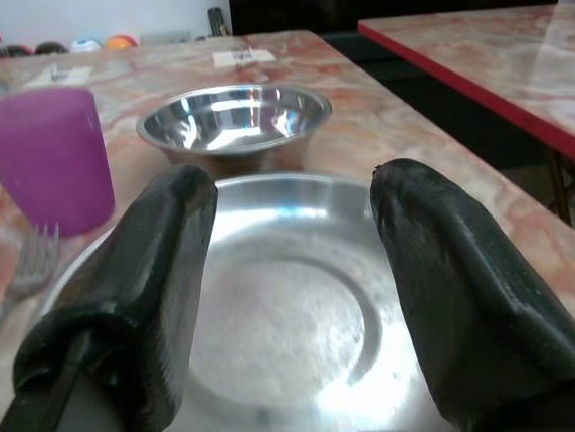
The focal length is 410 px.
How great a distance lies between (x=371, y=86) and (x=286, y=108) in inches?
7.75

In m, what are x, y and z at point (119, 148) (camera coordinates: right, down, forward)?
(-0.141, -0.056, 0.336)

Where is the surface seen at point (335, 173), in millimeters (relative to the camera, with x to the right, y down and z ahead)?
(34, -30, 294)

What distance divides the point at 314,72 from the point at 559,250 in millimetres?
406

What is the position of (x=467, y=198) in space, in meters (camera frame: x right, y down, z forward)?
(0.032, -0.003, 0.071)

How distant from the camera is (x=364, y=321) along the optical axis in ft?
0.617

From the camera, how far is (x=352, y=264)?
0.217 m

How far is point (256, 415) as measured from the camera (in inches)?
6.07

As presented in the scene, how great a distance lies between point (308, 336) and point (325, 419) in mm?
37

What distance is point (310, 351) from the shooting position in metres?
0.175

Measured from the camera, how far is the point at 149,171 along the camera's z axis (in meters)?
0.302

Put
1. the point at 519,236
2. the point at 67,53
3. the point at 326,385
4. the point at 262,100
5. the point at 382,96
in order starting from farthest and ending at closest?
the point at 67,53
the point at 382,96
the point at 262,100
the point at 519,236
the point at 326,385

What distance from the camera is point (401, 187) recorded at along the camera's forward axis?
0.275 feet

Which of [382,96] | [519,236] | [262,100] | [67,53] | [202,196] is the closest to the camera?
[202,196]

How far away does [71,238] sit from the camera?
253 millimetres

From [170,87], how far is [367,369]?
458 millimetres

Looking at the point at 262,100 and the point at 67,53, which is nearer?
the point at 262,100

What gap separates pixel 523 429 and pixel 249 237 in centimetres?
18.0

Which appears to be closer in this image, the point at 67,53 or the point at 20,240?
the point at 20,240

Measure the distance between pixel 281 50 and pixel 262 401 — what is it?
0.629 metres

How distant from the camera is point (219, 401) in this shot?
0.523ft

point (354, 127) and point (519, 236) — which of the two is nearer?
point (519, 236)

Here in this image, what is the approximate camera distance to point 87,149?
0.807 ft
